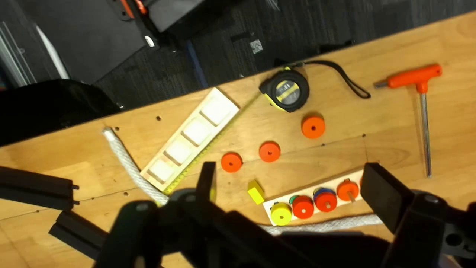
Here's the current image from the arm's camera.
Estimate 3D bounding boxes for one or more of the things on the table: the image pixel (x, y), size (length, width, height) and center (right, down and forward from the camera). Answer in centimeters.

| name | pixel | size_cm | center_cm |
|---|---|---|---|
| yellow block | [255, 191] | [3.9, 2.1, 2.2] | [3.4, 10.4, 49.6] |

